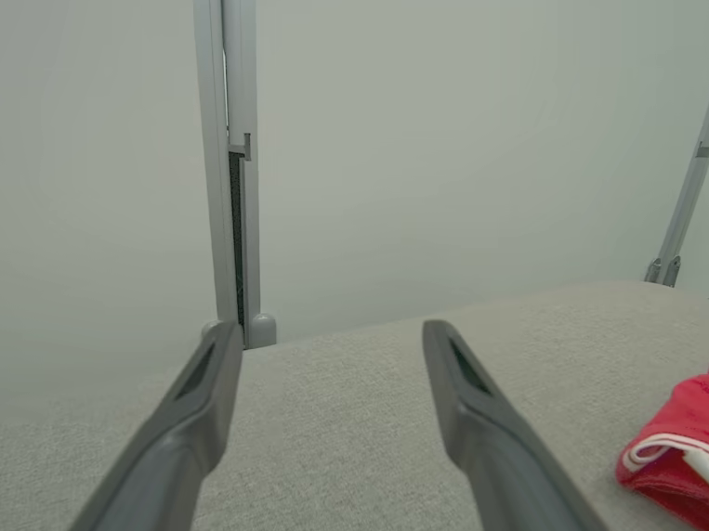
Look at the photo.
Input: What distance is the spot at [323, 395] from the camera at? (in inches) Format: JSON
Output: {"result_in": 11.8}
Input: What's the distance from my viewpoint to the spot at [52, 269]? (in inches) Format: JSON
Output: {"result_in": 21.2}
Input: Looking at this photo, is the spot at [510, 186] farther from the camera than the spot at [260, 217]? Format: JSON
Output: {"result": true}
Input: I'd like the distance from the camera to the spot at [571, 67]. (in inches) Format: JSON
Output: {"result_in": 31.0}
Input: Need depth of the spot at [340, 497] from the camera. (in inches) Format: JSON
Output: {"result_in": 8.5}
Input: How far back from the lens is the spot at [304, 329]? (in inches) Format: JSON
Output: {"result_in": 29.0}
